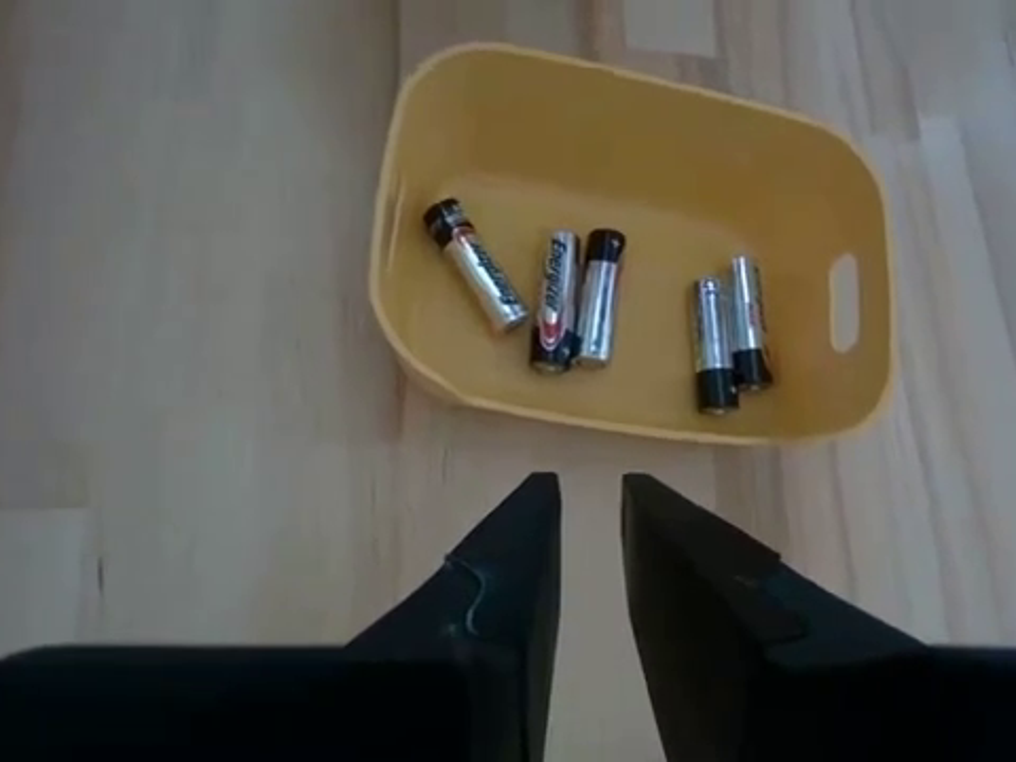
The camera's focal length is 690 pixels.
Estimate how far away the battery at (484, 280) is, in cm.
23.6
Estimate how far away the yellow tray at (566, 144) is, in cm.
22.3
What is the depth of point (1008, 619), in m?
0.259
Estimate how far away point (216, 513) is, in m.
0.210
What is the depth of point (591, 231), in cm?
25.6
